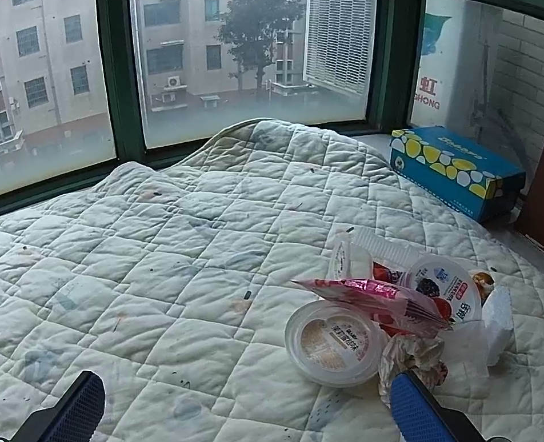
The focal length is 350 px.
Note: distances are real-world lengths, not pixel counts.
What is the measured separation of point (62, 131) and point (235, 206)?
36.7cm

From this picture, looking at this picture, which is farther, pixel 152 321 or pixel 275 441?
pixel 152 321

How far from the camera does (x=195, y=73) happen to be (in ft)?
2.074

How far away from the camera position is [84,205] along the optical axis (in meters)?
0.509

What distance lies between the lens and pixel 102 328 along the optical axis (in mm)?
312

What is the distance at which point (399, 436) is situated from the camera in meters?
0.230

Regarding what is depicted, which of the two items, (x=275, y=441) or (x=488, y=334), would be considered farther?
(x=488, y=334)

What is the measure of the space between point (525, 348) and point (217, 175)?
526 mm

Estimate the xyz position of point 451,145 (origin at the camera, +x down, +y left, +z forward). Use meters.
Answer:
(-0.150, -0.332, 0.584)

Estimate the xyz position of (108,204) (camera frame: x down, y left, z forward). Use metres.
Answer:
(-0.032, 0.252, 0.508)

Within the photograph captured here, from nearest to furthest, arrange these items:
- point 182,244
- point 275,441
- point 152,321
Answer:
1. point 275,441
2. point 152,321
3. point 182,244

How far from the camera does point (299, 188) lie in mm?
570

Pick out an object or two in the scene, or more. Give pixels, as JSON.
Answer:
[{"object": "green-framed window", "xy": [108, 58]}]

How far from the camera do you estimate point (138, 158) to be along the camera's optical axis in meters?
0.634

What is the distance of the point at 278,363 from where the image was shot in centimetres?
29.0

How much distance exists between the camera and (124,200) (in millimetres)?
509

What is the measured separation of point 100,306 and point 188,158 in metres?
0.375

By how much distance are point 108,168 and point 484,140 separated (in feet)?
3.775
